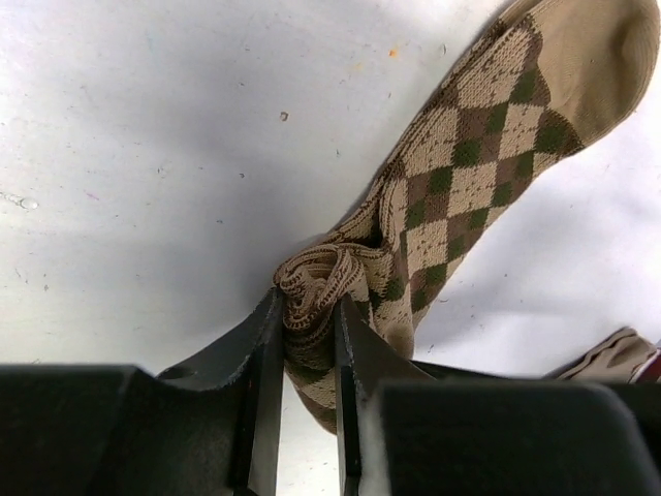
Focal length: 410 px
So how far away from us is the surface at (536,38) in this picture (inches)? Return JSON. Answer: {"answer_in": 5.8}
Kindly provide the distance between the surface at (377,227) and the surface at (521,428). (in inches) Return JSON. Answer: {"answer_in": 5.0}
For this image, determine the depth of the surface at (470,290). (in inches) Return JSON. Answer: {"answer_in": 9.1}
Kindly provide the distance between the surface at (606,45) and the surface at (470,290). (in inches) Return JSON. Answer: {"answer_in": 5.2}
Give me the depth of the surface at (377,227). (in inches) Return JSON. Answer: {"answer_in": 6.2}
